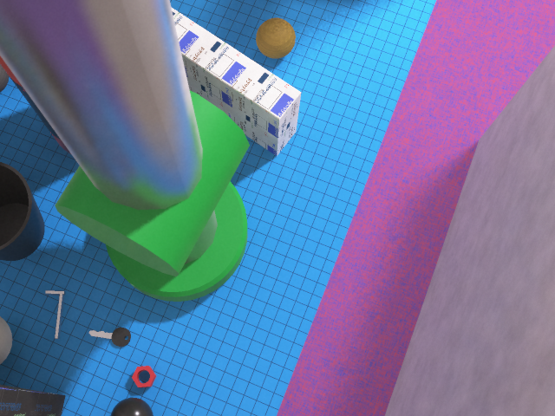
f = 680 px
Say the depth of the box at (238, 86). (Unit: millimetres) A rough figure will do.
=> About 640 mm
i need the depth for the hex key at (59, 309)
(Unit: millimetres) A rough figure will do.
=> About 663 mm
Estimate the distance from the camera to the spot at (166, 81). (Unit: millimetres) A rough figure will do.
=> About 339 mm
